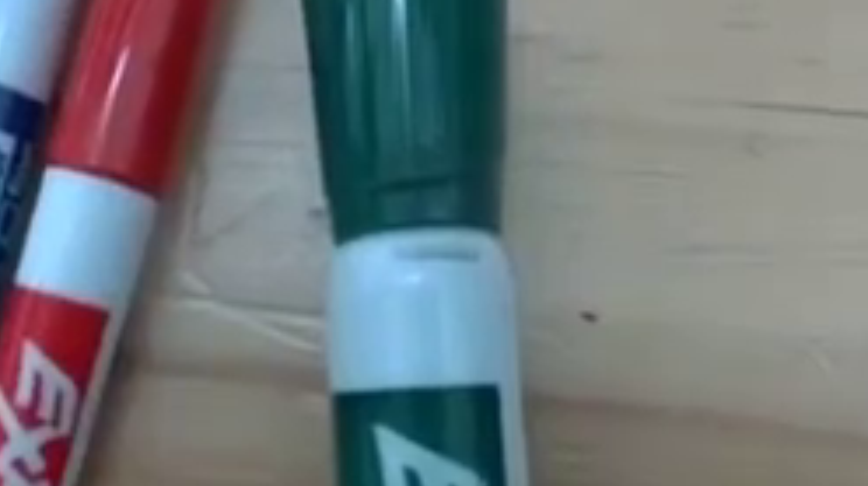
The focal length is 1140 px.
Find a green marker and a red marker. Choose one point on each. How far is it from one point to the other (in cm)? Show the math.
Green marker: pixel (407, 5), depth ≈ 9.5 cm
Red marker: pixel (110, 148), depth ≈ 10.5 cm
Gap in the image plane ≈ 2.9 cm
Depth gap = 10.5 − 9.5 = 1.0 cm
Distance = √(gap in the image plane² + depth gap²) = √(2.9² + 1.0²) = 3.1 cm
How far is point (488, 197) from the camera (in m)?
0.099
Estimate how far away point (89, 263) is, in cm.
10.5
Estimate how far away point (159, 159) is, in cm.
10.7
